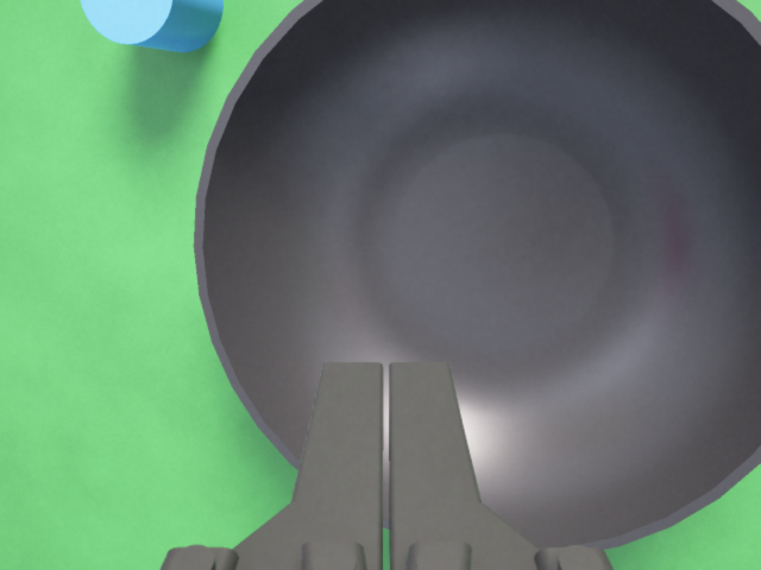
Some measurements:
Input: How far forward until the jaws are level with the bowl @ <505, 240> in cm? Reply in plain English.
Output: That'd be 11.1 centimetres.
Input: Must the jaws be moved left so they line up with point <445, 139>?
Output: nope
Input: Where is the bowl @ <505, 240> left-right relative to the gripper fingers, and how far in cm? Reply in plain English.
Output: My estimate is 3.8 centimetres to the right.
Input: How far is point <144, 185> from where the fingertips are in cm? Reply in plain English.
Output: 17.7 centimetres in a straight line.
Input: How far is point <445, 139> in front of your fingers, counting only the gripper's forward direction in cm? Reply in plain English.
Output: About 12.6 centimetres along the axis.
